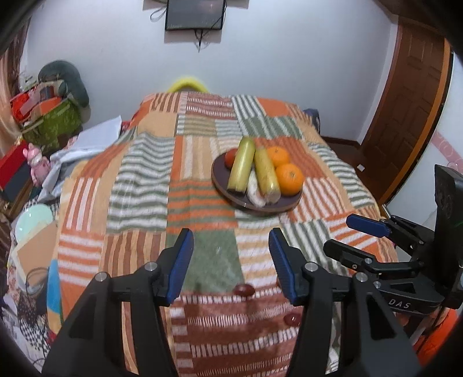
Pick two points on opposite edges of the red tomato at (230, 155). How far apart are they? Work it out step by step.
Real span ≈ 4.0 cm
Edge pixels: (227, 167), (232, 148)
Span in pixels = sqrt((232 - 227)^2 + (167 - 148)^2) = 20 px
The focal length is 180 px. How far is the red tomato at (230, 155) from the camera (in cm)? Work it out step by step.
Distance = focal length * real span / span in pixels = 180 * 4.0 / 20 = 36.0 cm
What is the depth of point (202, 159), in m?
0.415
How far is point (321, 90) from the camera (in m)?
1.379
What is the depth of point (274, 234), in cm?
10.5
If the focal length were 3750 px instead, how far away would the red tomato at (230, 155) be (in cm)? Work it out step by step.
Distance = focal length * real span / span in pixels = 3750 * 4.0 / 20 = 750.0 cm
